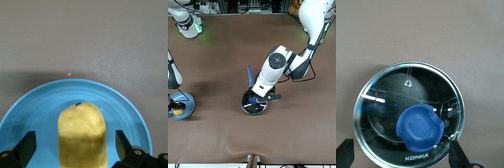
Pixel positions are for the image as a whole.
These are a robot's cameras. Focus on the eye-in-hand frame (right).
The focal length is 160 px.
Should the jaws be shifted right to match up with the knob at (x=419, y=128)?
Yes.

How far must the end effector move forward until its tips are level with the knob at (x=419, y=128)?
Around 0.038 metres.

